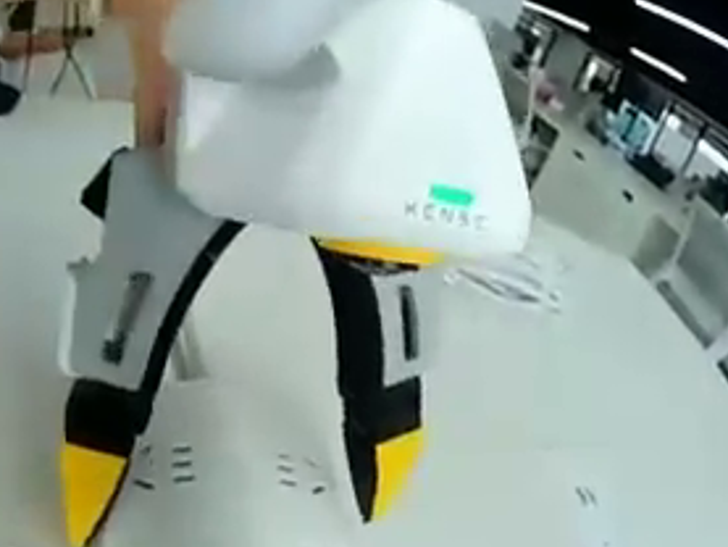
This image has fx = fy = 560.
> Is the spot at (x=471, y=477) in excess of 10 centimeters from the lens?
Yes
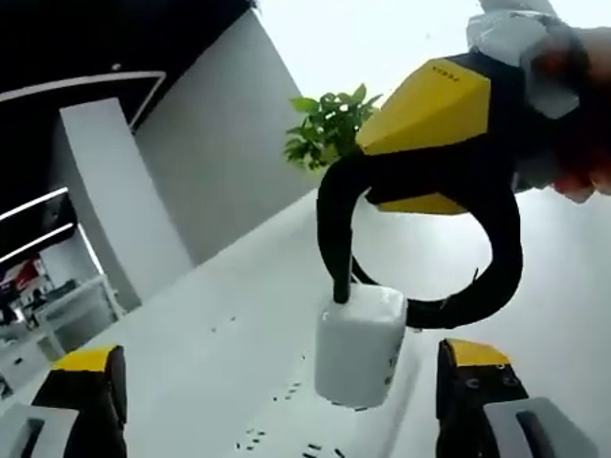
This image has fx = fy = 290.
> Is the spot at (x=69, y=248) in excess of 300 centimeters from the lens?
Yes
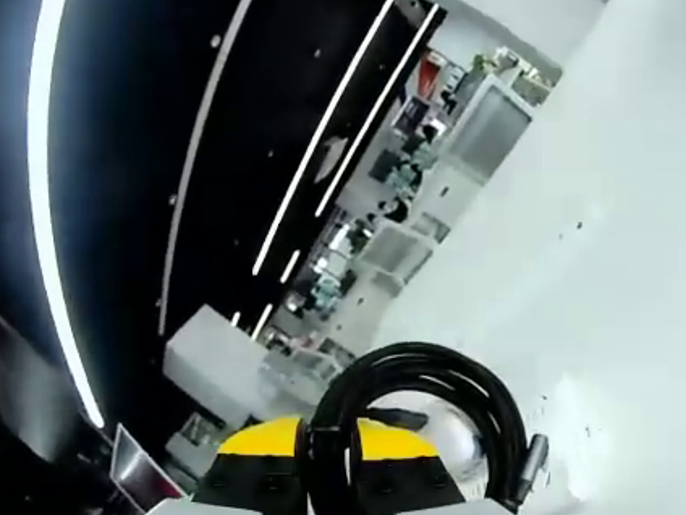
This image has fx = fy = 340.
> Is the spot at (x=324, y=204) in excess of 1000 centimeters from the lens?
No
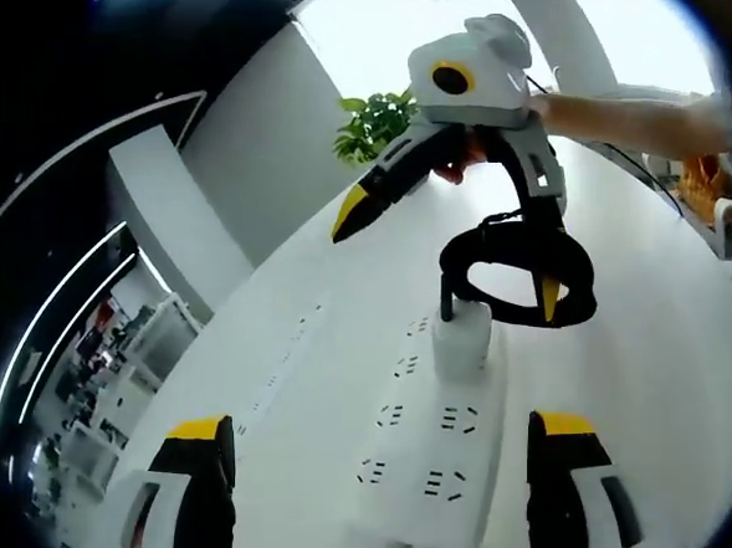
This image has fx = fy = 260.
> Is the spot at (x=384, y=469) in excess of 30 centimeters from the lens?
No
